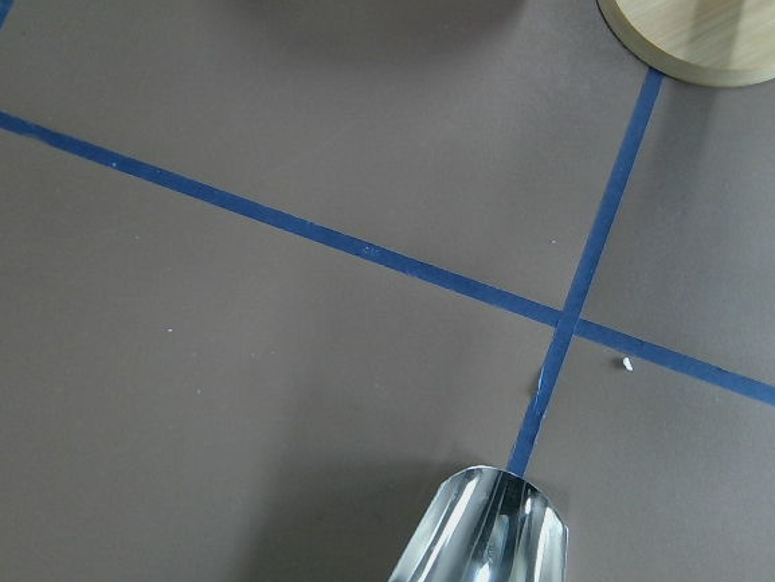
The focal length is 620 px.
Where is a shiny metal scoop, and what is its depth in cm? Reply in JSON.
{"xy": [488, 545], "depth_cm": 32.3}
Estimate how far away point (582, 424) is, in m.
0.345
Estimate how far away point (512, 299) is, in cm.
35.5
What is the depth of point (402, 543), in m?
0.343
